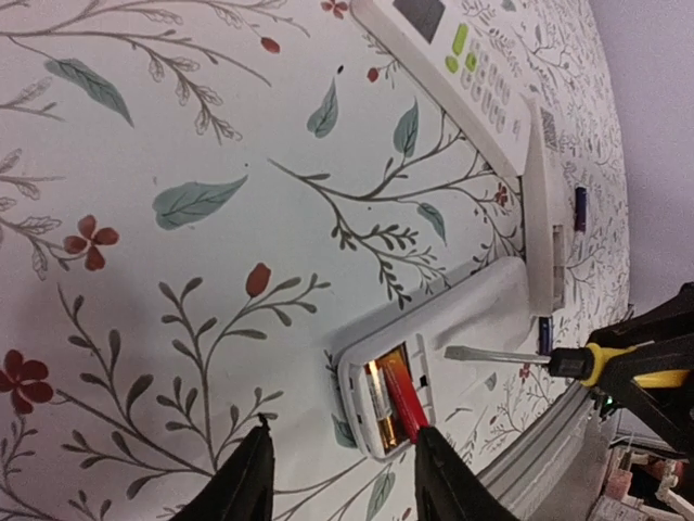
Q1. To look directly at the white remote, should a person sharing the camera's viewpoint turn left or right?
A. right
B. left
A1. A. right

Q2. Suppose a check flags an error unless the white remote sits left of the gripper from the camera's view. Would the check pass?
A. no
B. yes
A2. A. no

Q3. In a depth map where nearer surfaces are rendered brighter, which of the white remote or the dark blue battery located at (x=581, y=194) would appear brighter?
A. the white remote
B. the dark blue battery
A3. A. the white remote

Q4. Would a small move of the gripper to the camera's left take it farther from the dark blue battery located at (x=581, y=194)?
A. no
B. yes
A4. B. yes

Q5. Measuring sideways from the dark blue battery located at (x=581, y=194), which edge of the frame, left or right, could a ruler reach in the shortest distance?
A. right
B. left
A5. A. right

Q6. With focus locked on the white remote, does the dark blue battery located at (x=581, y=194) sit behind the focus or in front of the focus?
A. in front of the focus
B. behind the focus
A6. B. behind the focus

